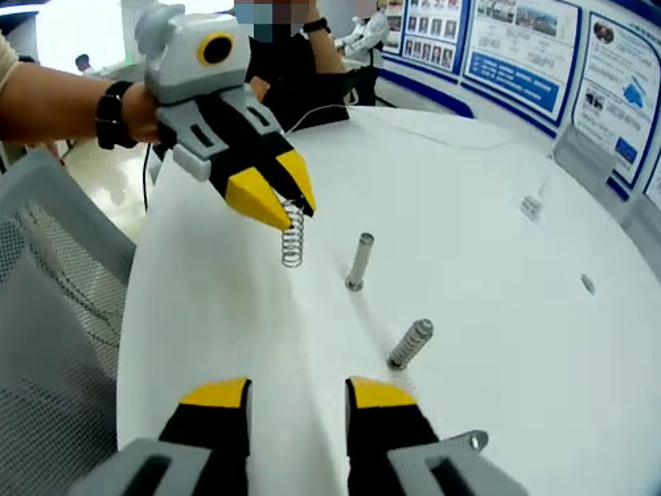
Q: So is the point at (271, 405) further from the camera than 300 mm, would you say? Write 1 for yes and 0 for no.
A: 0
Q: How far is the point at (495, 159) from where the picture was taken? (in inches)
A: approx. 22.6 in
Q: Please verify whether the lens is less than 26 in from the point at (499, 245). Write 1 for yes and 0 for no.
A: 1
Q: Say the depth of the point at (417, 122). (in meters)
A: approx. 0.671 m
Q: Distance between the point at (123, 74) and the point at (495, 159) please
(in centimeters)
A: approx. 400.1 cm
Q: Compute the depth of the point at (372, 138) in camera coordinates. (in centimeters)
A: approx. 53.3 cm
